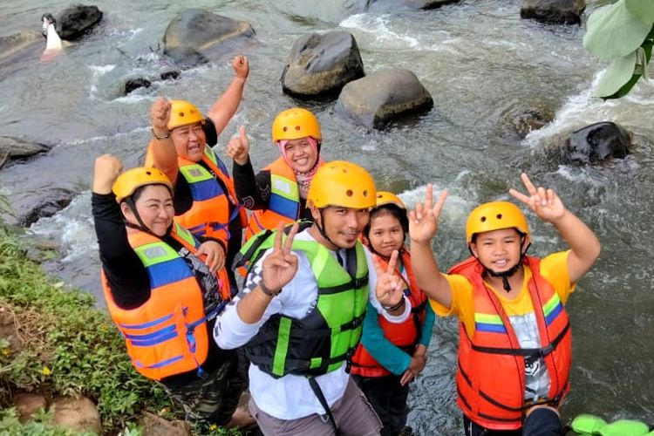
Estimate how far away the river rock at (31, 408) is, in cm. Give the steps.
Opposite edges: (18, 414), (46, 397)
True size ~ 19.9 cm
Apparent size = sqrt((46 - 18)**2 + (414 - 397)**2) = 33 px
Focal length ~ 590 px
Depth = focal length * true size / apparent size = 590 * 19.9 / 33 = 355.8 cm
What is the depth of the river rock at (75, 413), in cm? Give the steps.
Opposite edges: (49, 408), (100, 417)
True size ~ 32.2 cm
Apparent size = sqrt((100 - 49)**2 + (417 - 408)**2) = 52 px
Depth = focal length * true size / apparent size = 590 * 32.2 / 52 = 365.3 cm
